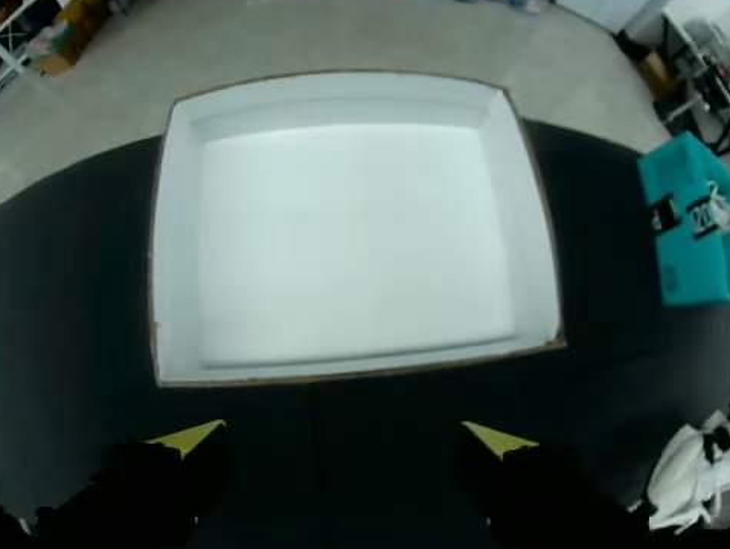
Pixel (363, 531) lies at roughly three hundred eight millimetres from the camera.
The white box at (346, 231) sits three hundred sixty-two millimetres from the camera.
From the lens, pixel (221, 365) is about three hundred twenty-four millimetres away.
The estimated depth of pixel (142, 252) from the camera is three hundred thirty-seven millimetres.
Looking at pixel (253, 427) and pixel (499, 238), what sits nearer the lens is pixel (253, 427).
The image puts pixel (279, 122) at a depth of three hundred fifty-nine millimetres.
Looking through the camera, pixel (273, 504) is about three hundred five millimetres away.
